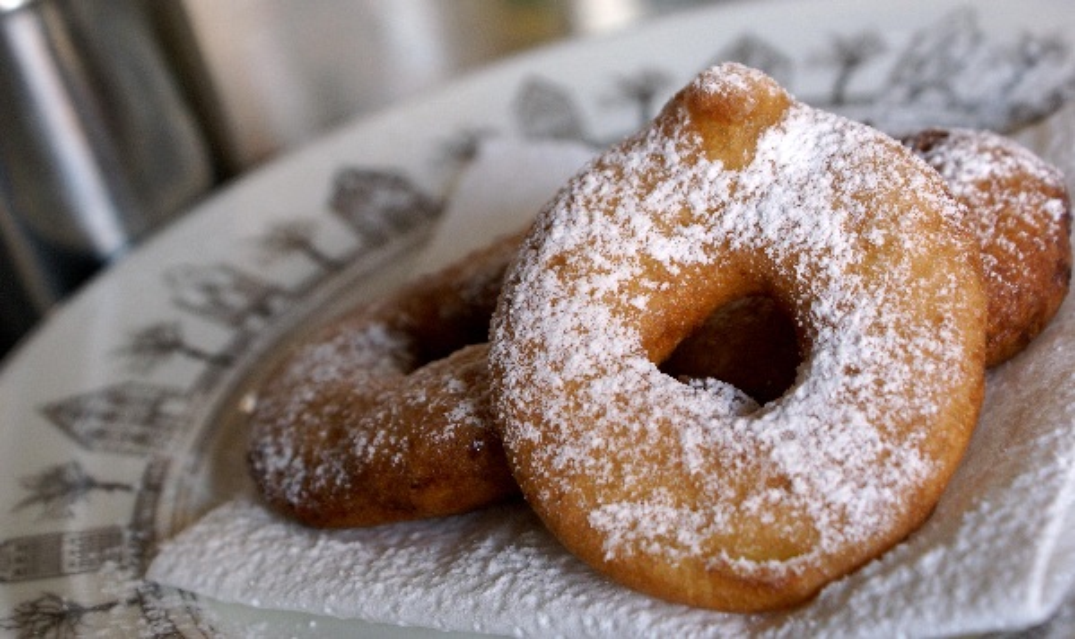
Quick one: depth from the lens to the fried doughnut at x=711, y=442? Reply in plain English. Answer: It's roughly 265 mm from the lens.
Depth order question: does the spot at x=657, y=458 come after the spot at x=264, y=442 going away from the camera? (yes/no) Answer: No
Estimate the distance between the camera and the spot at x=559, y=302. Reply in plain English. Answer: That's 280 mm.
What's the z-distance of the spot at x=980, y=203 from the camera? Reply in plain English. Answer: Maybe 297 mm.
